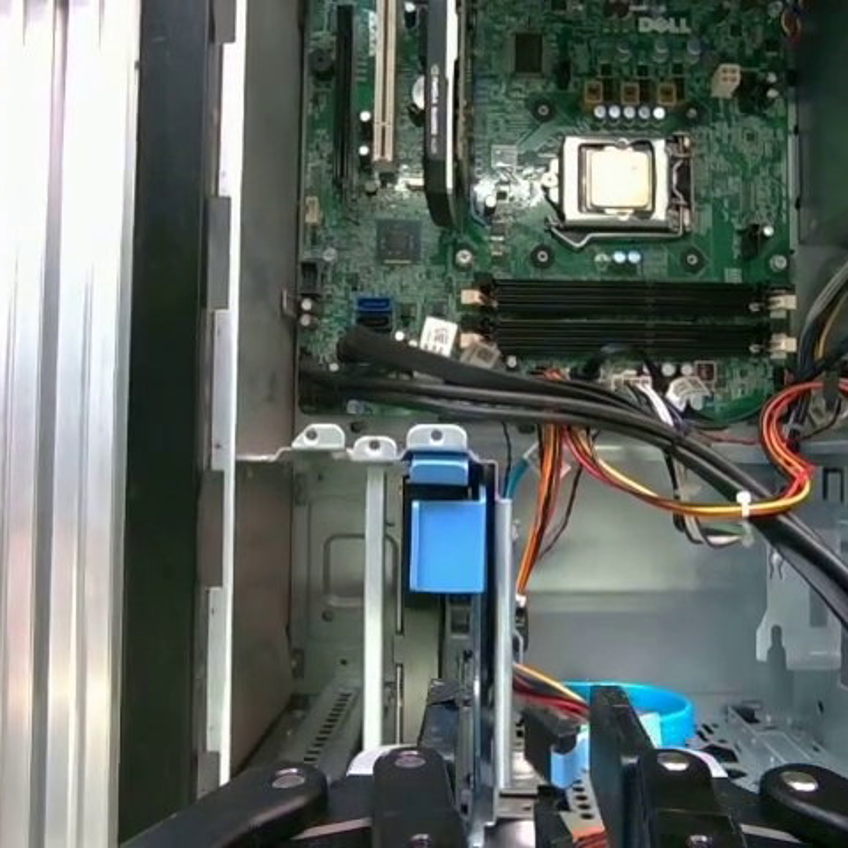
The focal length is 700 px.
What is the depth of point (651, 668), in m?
0.355
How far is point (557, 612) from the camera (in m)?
0.354
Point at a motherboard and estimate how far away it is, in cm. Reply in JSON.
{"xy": [548, 181], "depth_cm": 34.7}
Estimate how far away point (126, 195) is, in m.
0.362
